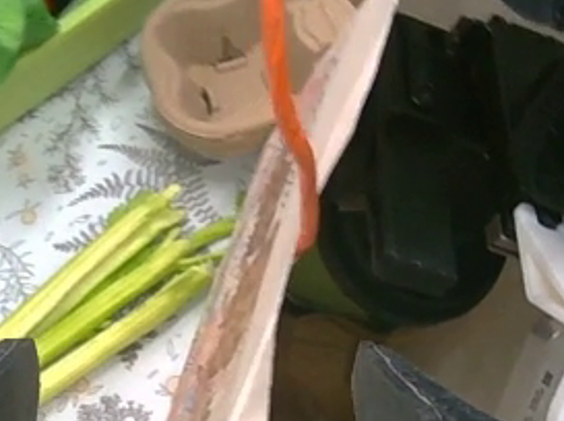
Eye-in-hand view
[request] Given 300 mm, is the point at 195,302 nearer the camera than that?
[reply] nope
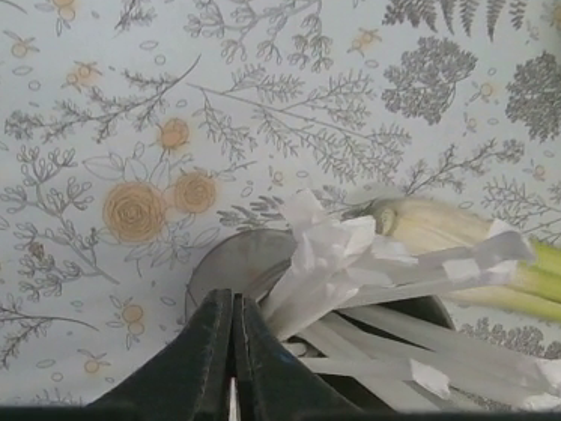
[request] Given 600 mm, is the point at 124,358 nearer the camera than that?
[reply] yep
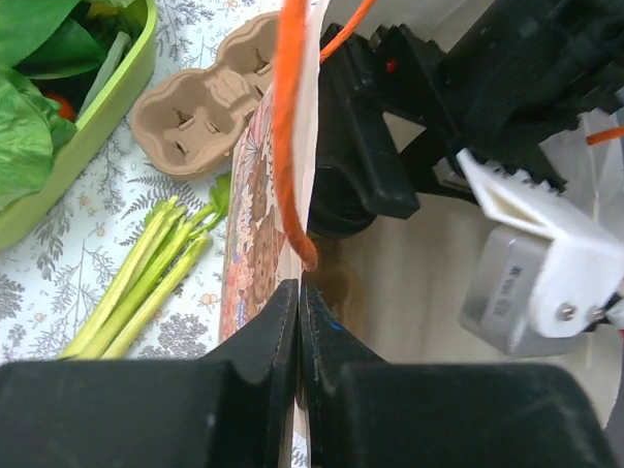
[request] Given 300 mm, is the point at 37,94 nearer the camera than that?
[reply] nope
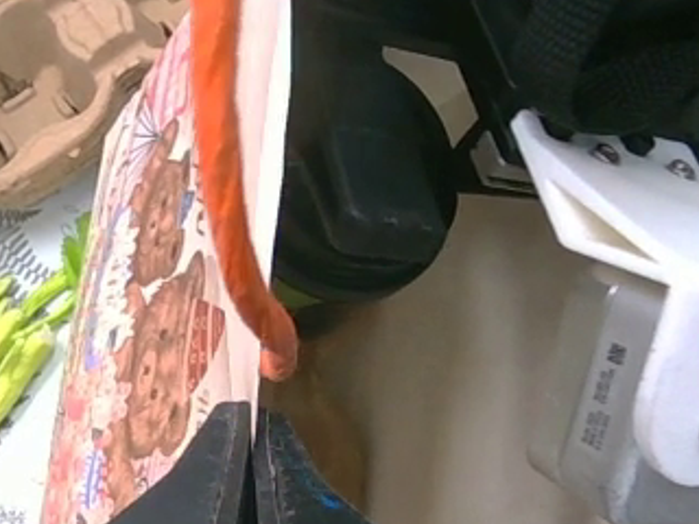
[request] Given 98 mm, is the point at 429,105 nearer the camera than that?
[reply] nope
